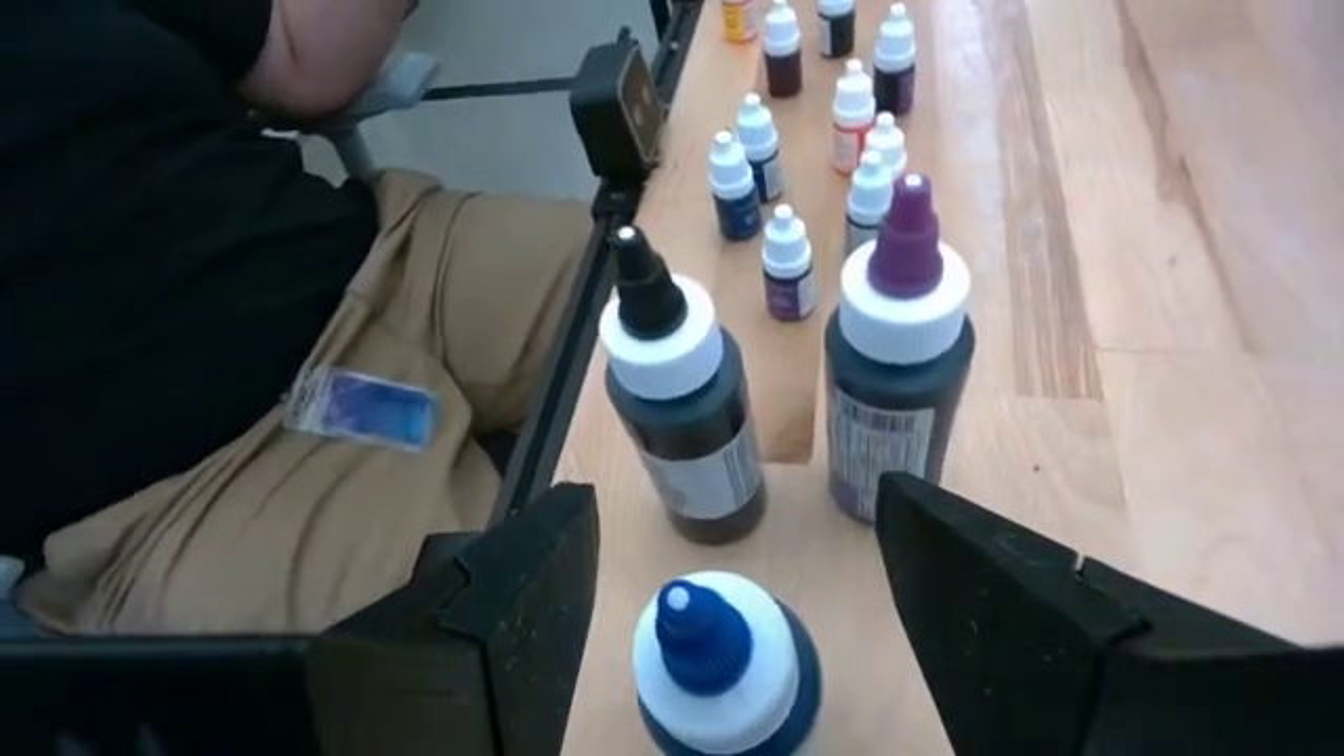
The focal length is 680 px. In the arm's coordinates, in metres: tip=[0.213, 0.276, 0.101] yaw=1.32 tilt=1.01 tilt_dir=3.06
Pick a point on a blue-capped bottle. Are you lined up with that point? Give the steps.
Blue-capped bottle: pixel (725, 668)
Spot straight below the gripper: (811, 663)
Error right in the image: about -0.005 m
Error up in the image: about -0.024 m
Image right, in the arm's axes = (cos(yaw), sin(yaw)) = (cos(1.32), sin(1.32)) = (0.248, 0.969)
Image up, in the arm's axes = (-sin(yaw), cos(yaw)) = (-0.969, 0.248)
Move = error right * image right + error up * image up = -0.005 * (0.248, 0.969) + (-0.024) * (-0.969, 0.248) = (0.022, -0.011) m
New position = tip + move = (0.213, 0.276) + (0.022, -0.011) = (0.235, 0.265) m
Length of the move = sqrt(0.022^2 + (-0.011)^2) = 0.025 m
Lined up (within 0.02 m)? 0.025 >= 0.02, so no
